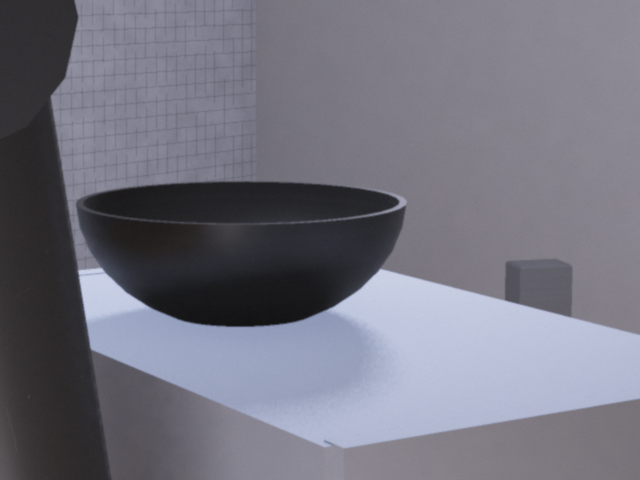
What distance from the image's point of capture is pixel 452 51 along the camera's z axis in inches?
164.33

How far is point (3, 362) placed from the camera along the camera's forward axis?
511mm

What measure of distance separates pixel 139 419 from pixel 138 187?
17.0 centimetres

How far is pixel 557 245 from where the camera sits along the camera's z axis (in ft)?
13.324

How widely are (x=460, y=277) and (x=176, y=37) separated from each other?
34.64 inches

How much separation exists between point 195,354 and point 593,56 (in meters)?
3.343

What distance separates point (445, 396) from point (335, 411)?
44 mm

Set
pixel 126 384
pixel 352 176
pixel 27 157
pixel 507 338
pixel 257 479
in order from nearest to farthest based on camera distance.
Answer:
pixel 27 157 → pixel 257 479 → pixel 126 384 → pixel 507 338 → pixel 352 176

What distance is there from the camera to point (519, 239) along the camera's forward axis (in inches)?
162.27

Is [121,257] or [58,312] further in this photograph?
[121,257]

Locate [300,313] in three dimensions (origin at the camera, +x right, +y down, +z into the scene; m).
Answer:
(-0.008, 0.030, 0.744)

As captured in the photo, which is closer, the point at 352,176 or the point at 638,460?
the point at 638,460

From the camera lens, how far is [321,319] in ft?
2.513

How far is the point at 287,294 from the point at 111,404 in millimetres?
84

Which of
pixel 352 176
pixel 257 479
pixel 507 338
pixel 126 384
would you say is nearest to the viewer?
pixel 257 479

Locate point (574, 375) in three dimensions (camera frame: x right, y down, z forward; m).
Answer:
(0.093, 0.050, 0.664)

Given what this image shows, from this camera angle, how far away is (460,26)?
163.47 inches

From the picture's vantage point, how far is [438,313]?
77.9 centimetres

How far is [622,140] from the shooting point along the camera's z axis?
12.888ft

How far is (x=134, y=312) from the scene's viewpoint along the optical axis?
78.0cm

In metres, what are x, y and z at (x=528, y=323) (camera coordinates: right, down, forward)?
(0.087, 0.035, 0.758)

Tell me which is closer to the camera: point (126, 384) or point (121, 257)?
point (126, 384)

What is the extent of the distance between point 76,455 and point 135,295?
8.90 inches
